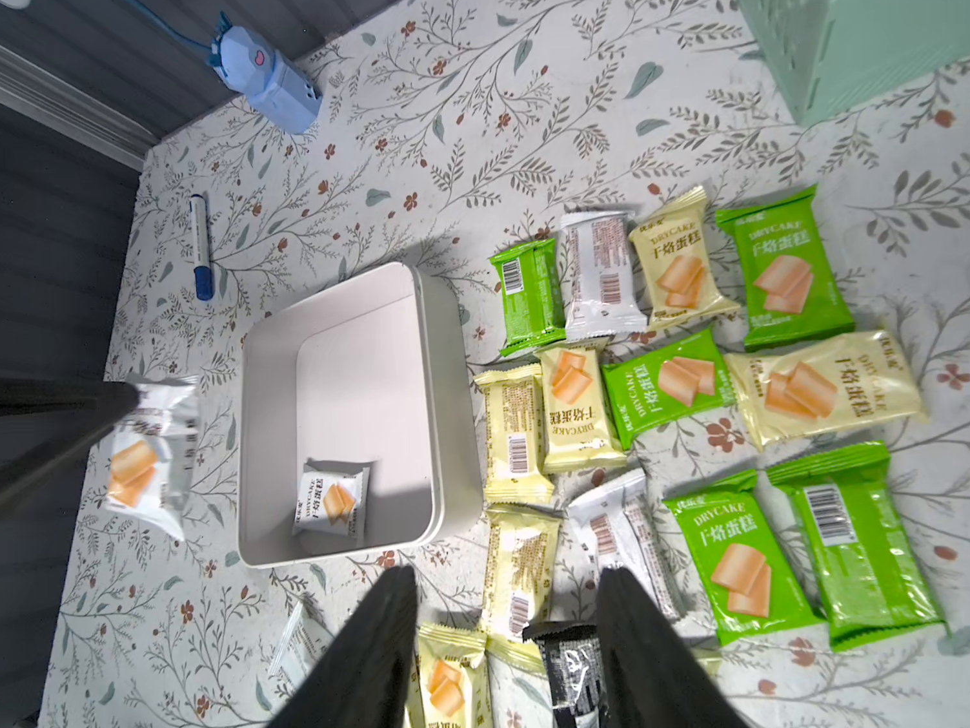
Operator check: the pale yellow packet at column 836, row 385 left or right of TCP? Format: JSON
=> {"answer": "right"}
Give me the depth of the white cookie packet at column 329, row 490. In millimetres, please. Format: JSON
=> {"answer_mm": 358}
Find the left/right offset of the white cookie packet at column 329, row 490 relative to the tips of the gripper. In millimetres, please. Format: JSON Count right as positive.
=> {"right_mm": -151}
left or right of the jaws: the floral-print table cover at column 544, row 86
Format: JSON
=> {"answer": "right"}
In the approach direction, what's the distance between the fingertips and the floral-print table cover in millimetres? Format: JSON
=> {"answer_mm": 365}
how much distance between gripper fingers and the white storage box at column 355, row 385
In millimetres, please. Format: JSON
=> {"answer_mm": 326}
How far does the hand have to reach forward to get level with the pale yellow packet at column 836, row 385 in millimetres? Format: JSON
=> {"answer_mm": 136}
